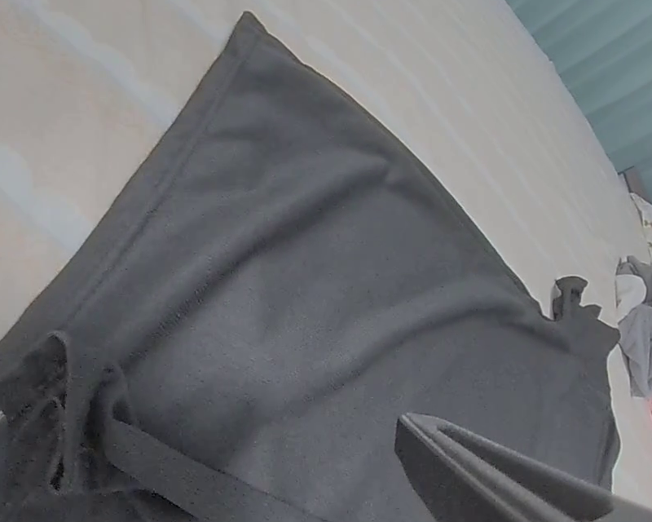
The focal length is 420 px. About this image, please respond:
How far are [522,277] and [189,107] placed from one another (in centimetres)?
35.4

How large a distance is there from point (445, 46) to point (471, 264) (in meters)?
0.315

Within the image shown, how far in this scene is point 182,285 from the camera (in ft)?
0.516

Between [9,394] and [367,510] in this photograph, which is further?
[367,510]

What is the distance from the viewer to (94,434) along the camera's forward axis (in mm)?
118

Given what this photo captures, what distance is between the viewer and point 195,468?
13.5 cm

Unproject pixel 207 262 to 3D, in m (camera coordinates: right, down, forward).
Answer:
(-0.047, 0.001, 0.167)

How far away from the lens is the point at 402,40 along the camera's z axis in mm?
409

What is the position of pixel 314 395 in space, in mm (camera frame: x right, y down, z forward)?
(-4, 59, 187)

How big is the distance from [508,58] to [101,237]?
2.671 ft

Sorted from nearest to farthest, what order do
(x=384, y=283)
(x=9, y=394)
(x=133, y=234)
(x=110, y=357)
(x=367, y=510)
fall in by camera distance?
(x=9, y=394) < (x=110, y=357) < (x=133, y=234) < (x=367, y=510) < (x=384, y=283)

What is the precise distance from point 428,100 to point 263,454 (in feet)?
1.133

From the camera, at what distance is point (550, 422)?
14.26 inches

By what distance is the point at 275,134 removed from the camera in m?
0.220

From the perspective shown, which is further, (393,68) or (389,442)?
(393,68)

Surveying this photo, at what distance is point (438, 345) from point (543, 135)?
57.4 cm

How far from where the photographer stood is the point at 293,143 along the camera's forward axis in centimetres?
22.7

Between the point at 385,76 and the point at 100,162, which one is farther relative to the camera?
the point at 385,76

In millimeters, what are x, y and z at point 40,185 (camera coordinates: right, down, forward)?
(-105, -27, 131)

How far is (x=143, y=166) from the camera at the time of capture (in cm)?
16.4

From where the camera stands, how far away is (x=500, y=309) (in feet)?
1.106

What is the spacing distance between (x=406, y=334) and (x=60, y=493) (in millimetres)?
190

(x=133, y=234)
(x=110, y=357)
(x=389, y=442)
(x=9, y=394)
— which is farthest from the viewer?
(x=389, y=442)
